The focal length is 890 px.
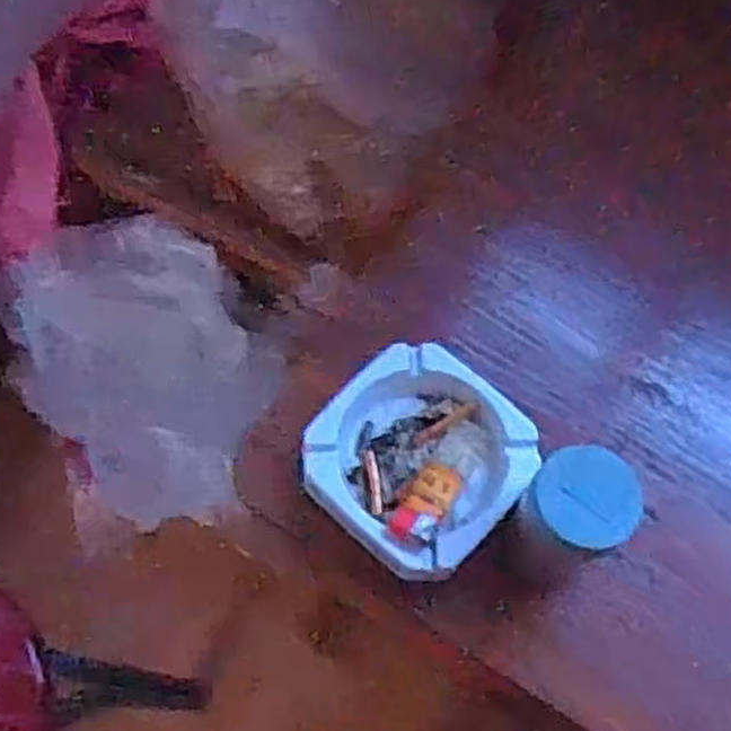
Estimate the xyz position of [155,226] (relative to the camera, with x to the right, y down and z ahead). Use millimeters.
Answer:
(-234, -155, 986)

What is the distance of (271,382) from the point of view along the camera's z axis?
0.995m

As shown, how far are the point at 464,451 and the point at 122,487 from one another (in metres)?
0.581

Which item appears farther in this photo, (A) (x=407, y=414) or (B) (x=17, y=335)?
(B) (x=17, y=335)

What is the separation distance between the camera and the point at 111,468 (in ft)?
3.165

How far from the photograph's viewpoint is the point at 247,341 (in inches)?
39.09

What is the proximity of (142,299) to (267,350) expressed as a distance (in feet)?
0.486

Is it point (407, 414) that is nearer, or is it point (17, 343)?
point (407, 414)

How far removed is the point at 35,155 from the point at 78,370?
0.784 feet

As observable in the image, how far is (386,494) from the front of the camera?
1.587ft

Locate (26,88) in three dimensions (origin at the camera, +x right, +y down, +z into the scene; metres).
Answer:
(-0.361, -0.295, 0.939)

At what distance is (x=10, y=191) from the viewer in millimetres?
946

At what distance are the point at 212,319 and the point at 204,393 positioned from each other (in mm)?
82

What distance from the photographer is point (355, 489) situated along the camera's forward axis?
480 mm

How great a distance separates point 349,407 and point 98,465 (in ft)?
1.848

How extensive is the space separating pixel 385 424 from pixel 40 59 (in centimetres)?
67.7

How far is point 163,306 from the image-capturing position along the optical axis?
98.0 cm

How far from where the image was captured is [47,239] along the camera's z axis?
97.7 cm

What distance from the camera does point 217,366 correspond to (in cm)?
98.7

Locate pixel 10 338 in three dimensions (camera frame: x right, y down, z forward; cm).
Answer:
(-38.5, -2.9, 95.9)

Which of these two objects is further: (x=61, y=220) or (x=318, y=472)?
(x=61, y=220)
